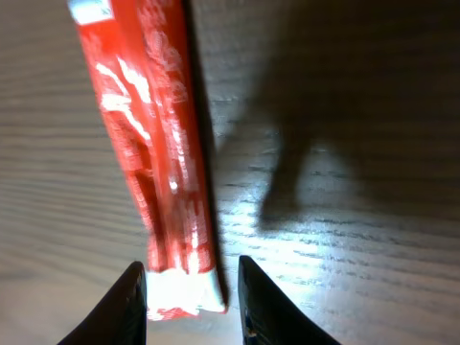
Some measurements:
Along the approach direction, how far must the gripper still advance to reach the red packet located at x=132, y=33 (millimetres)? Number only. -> 20
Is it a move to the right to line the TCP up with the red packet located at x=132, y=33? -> no
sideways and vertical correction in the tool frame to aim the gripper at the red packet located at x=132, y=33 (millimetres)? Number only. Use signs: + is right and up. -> -14, 70
